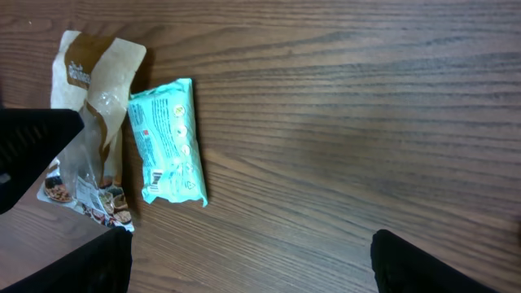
### Scanning sideways across the image, starting from which edge, left or right, would the green packet near (161, 113) turn up later?
right

### To bring the green packet near (161, 113) and the gripper together by moving only the green packet near (161, 113), which way should it go in the camera view: left or right?
right

